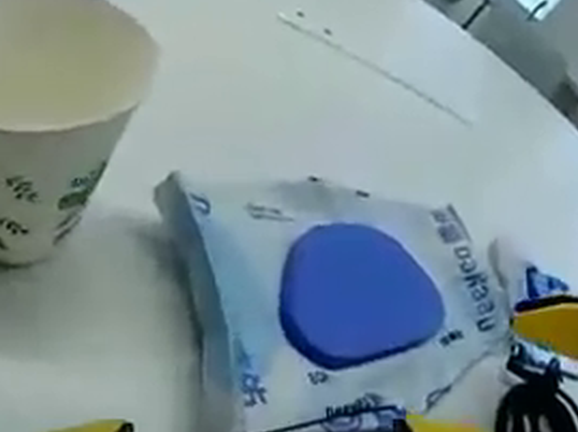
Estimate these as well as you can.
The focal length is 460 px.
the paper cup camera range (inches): 4.2
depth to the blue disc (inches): 8.2
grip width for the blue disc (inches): 2.8
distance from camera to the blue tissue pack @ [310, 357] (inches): 7.2
